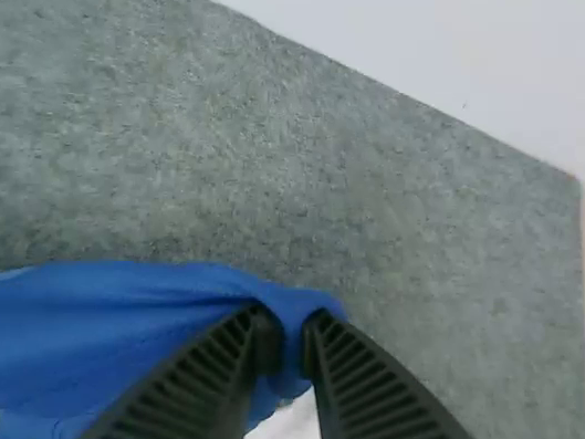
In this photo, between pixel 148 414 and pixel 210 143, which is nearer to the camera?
pixel 148 414

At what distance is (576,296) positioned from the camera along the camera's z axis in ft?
1.54

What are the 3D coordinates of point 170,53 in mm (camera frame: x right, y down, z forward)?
(-87, -120, 366)

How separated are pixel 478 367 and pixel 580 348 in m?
0.13

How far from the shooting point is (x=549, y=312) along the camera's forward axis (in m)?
0.45

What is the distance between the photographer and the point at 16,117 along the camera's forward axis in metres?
0.31

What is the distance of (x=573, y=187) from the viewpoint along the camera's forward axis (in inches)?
20.11

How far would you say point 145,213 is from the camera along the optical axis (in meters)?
0.33

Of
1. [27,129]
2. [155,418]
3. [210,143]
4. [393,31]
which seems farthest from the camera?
[393,31]

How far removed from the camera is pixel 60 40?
0.34 m

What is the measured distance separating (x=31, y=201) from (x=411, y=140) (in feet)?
0.98

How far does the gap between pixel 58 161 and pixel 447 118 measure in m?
0.33

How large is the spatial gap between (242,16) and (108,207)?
188mm

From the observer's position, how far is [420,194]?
1.399ft

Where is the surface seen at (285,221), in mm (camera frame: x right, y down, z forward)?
(-5, 2, 369)

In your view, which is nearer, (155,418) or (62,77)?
(155,418)

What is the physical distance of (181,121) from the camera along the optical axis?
355 mm

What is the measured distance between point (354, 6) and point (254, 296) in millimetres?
320

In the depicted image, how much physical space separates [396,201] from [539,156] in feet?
0.63

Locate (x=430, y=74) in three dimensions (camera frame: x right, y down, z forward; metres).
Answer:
(0.122, -0.128, 0.433)

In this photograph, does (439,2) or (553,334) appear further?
(553,334)

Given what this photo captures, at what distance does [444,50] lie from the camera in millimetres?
409

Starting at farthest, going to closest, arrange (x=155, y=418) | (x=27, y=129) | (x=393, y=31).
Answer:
(x=393, y=31)
(x=27, y=129)
(x=155, y=418)
